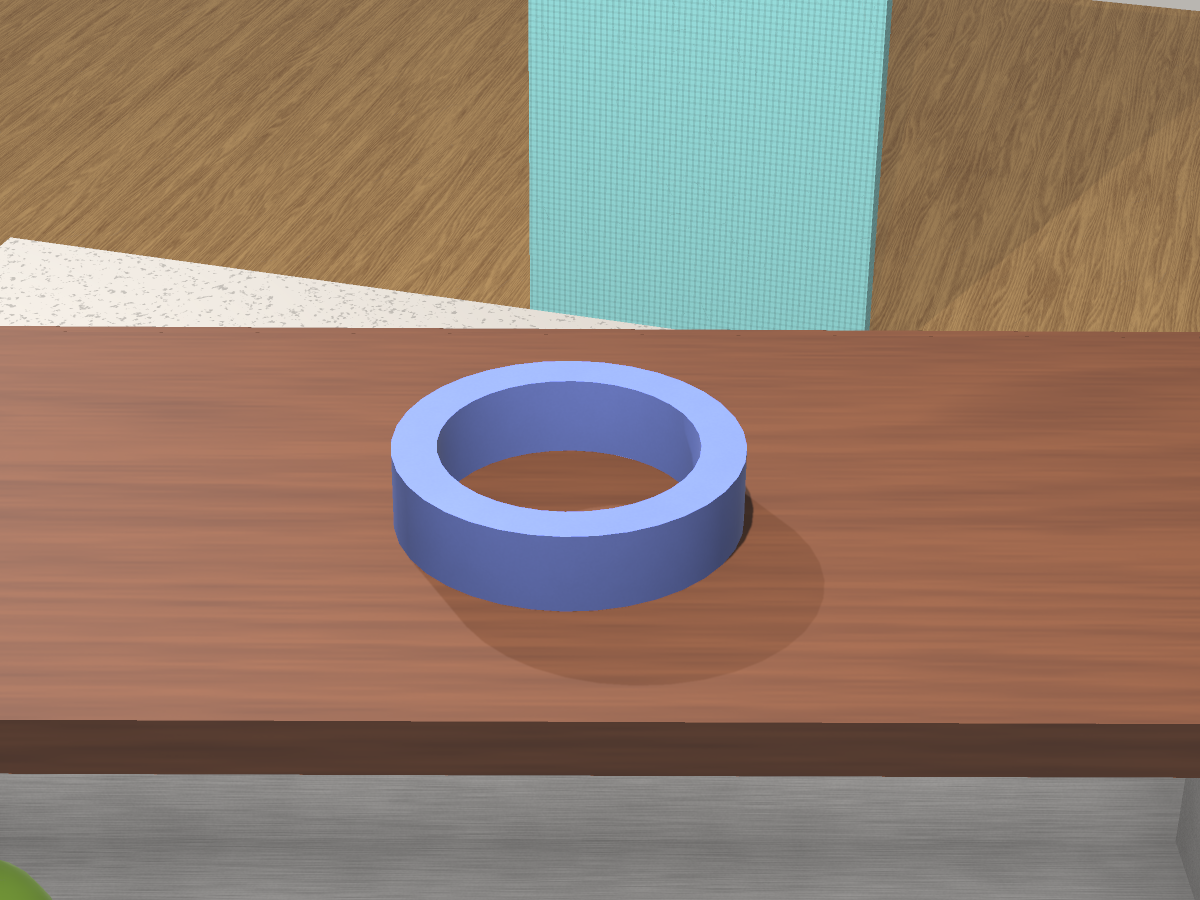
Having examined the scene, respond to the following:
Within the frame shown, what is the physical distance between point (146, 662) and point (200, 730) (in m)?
0.031

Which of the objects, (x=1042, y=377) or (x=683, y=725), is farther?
(x=1042, y=377)

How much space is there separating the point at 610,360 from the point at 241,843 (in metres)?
0.194

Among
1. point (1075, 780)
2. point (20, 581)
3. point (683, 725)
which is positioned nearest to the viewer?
point (683, 725)

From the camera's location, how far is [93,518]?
28.46 inches

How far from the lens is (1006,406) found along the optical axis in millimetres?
787

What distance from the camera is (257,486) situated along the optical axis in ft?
2.427

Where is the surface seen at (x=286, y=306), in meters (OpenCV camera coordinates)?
(-0.212, -0.097, 1.684)

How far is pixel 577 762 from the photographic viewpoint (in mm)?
645

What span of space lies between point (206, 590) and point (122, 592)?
23mm

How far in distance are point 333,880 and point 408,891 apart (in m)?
0.024

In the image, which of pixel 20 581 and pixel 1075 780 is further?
pixel 1075 780

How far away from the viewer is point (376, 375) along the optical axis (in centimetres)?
80.1

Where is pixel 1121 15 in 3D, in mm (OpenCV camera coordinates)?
(969, -808, 4630)

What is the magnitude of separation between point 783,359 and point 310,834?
0.215 meters

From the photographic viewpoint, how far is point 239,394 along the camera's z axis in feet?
2.589

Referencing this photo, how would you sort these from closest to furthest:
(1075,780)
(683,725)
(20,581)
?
(683,725), (20,581), (1075,780)

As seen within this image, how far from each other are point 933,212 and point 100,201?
1.289 metres

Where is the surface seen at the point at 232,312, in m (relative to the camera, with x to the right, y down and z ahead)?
(-0.247, -0.093, 1.676)

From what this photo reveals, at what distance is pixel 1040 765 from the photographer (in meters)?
0.646

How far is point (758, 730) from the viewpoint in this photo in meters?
0.640

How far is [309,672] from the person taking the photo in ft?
2.153

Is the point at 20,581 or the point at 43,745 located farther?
the point at 20,581
